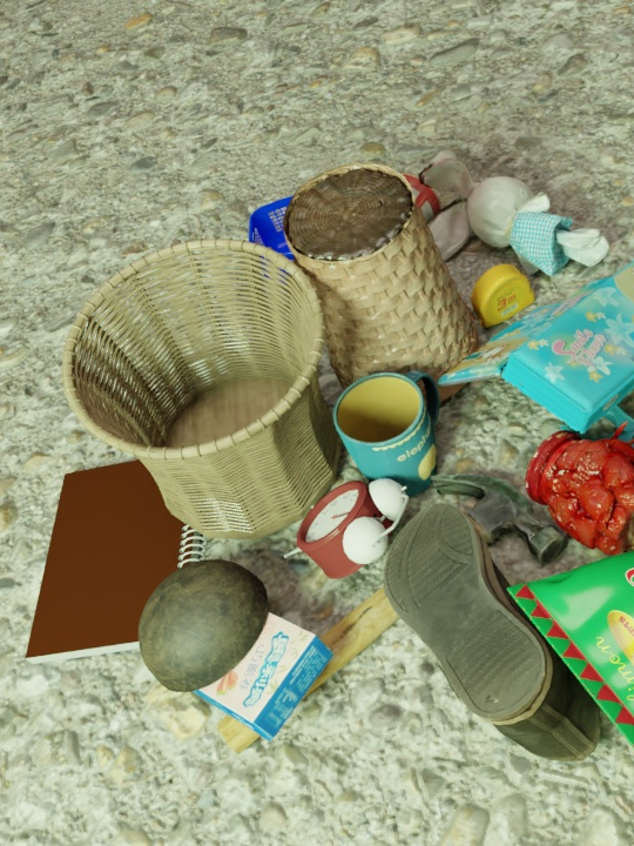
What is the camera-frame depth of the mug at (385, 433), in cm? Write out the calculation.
Edges: (410, 372), (410, 495)
Physical size parallel to the image plane ≈ 11.4 cm
Size in the image = 495 − 372 = 123 px
Focal length ≈ 1080 px
Distance from the camera = focal length × physical size ÷ size in the image = 1080 × 11.4 ÷ 123 = 100.1 cm
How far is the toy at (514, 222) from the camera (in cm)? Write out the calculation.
Edges: (418, 176), (609, 250)
Physical size parallel to the image plane ≈ 21.5 cm
Size in the image = √((609 − 418)² + (250 − 176)²) = 205 px
Distance from the camera = focal length × physical size ÷ size in the image = 1080 × 21.5 ÷ 205 = 113.3 cm
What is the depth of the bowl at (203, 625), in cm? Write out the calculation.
Edges: (138, 623), (265, 623)
Physical size parallel to the image plane ≈ 10.9 cm
Size in the image = 265 − 138 = 127 px
Distance from the camera = focal length × physical size ÷ size in the image = 1080 × 10.9 ÷ 127 = 92.7 cm
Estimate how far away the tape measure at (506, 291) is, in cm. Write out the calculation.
Edges: (473, 307), (528, 278)
Physical size parallel to the image plane ≈ 6.3 cm
Size in the image = √((528 − 473)² + (307 − 278)²) = 62 px
Distance from the camera = focal length × physical size ÷ size in the image = 1080 × 6.3 ÷ 62 = 109.7 cm
